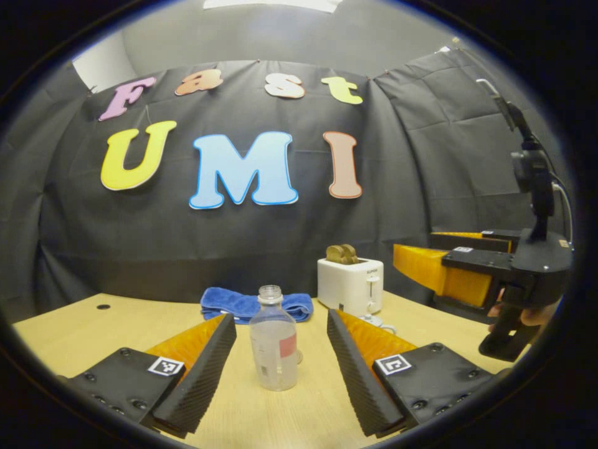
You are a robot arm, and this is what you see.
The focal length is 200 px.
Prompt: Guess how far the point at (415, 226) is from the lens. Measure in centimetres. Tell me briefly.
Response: The estimated depth of the point at (415, 226) from the camera is 78.1cm.

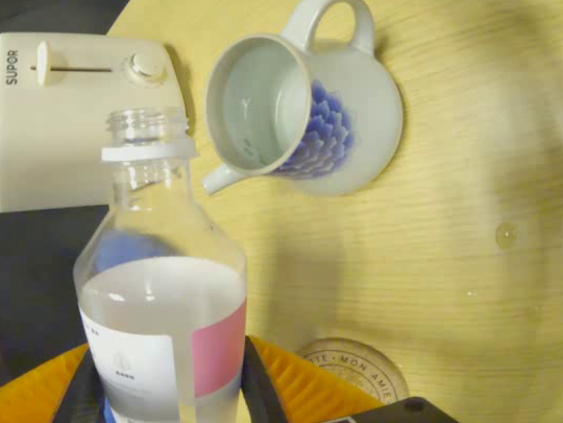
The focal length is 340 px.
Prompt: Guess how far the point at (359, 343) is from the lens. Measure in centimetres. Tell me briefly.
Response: The estimated depth of the point at (359, 343) from the camera is 21.3cm.

